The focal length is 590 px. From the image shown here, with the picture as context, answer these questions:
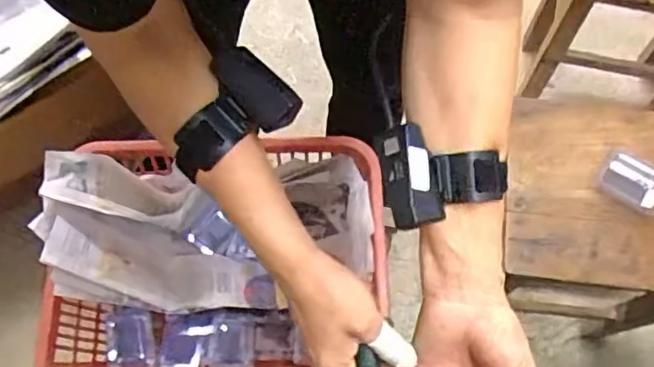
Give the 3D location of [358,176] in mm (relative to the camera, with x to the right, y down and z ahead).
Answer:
(48, -11, 915)

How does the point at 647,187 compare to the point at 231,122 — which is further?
the point at 647,187

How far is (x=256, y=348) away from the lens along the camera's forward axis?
0.94m

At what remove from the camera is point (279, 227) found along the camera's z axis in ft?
1.43

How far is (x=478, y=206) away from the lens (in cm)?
42.1

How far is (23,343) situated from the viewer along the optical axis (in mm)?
1248

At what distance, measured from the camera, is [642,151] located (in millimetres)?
808

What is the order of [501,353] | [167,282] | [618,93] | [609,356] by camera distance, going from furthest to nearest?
1. [618,93]
2. [609,356]
3. [167,282]
4. [501,353]

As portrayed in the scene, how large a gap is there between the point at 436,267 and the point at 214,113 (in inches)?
7.63

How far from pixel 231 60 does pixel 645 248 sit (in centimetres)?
60.8

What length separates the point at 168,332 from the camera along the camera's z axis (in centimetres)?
92.5

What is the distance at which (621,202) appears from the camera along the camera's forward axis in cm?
78.6

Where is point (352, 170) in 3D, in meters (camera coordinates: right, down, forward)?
(0.038, -0.021, 0.923)

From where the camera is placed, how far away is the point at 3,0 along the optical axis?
49.39 inches

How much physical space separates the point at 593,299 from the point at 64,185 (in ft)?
2.97

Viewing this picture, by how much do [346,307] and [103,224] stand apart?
0.59m

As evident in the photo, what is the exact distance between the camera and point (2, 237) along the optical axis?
125.6cm

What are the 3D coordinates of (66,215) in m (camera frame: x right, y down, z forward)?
(-0.367, 0.046, 0.825)

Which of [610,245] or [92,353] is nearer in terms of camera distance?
[610,245]

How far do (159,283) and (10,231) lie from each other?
58.2cm

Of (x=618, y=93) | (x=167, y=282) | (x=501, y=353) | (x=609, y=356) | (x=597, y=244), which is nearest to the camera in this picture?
(x=501, y=353)

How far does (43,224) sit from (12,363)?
1.813 ft
